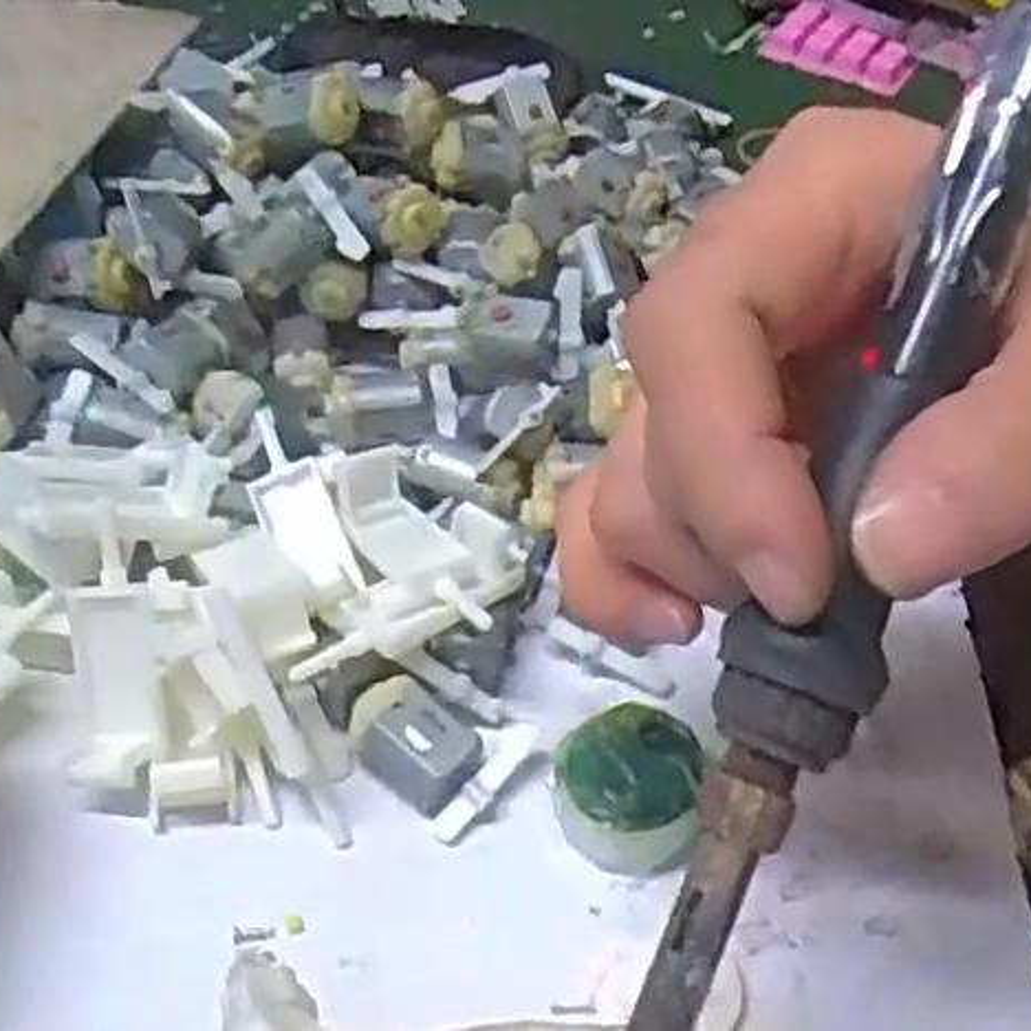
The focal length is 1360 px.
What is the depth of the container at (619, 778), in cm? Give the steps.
Edges: (628, 701), (628, 876)
Real span ≈ 3.7 cm
Span in the image = 876 − 701 = 175 px
Distance from the camera = focal length × real span / span in the image = 1360 × 3.7 / 175 = 28.8 cm
